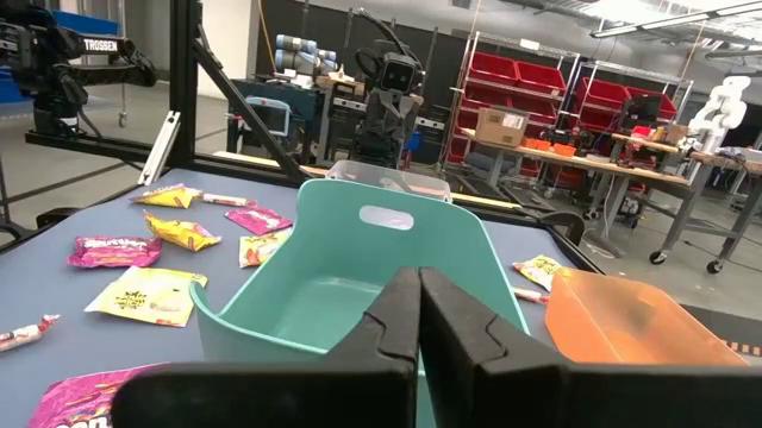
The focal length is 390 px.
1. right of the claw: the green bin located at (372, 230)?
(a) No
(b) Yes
a
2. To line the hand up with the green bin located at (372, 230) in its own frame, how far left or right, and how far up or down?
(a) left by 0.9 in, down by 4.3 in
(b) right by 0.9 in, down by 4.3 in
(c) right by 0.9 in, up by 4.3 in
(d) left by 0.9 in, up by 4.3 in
a
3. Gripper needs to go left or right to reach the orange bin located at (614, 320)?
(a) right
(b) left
a
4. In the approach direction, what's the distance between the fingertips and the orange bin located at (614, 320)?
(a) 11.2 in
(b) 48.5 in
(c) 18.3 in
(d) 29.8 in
a
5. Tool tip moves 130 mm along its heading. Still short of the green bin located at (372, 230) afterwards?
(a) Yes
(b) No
a
